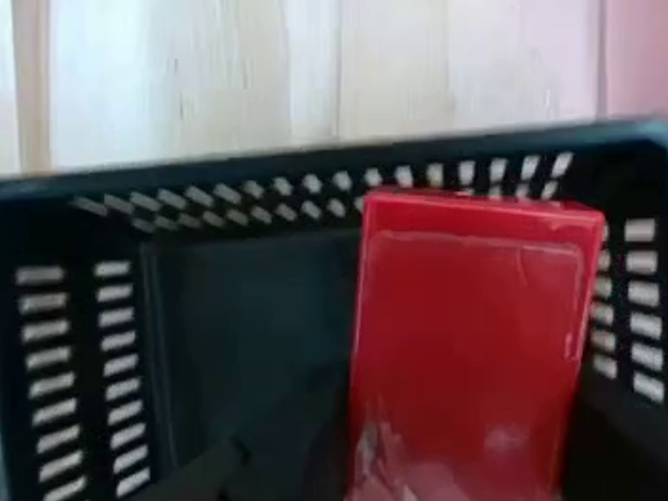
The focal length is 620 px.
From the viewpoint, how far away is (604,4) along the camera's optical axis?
0.567 ft

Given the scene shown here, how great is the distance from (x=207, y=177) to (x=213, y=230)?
0.046 meters

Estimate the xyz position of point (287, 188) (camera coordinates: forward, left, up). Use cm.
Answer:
(15.1, 1.1, 1.5)

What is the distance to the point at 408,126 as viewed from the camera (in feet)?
0.608

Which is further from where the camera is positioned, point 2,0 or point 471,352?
point 2,0

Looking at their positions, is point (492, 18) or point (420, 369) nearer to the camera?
point (420, 369)

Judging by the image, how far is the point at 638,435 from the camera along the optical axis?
2.83 inches

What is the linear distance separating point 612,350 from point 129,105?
16.1cm

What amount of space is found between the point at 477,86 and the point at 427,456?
0.397 feet

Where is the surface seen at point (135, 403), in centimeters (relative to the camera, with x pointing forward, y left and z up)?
(19.1, 5.9, -4.6)

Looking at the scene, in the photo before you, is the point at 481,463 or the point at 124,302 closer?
the point at 481,463

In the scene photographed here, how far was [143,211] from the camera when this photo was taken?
0.166 m

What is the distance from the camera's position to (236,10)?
0.196m

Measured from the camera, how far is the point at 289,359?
19.0cm

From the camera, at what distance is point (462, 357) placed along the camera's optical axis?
91 mm

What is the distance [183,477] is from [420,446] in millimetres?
40

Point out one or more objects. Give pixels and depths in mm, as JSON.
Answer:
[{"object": "black basket", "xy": [71, 317], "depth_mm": 173}]

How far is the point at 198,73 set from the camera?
0.652ft
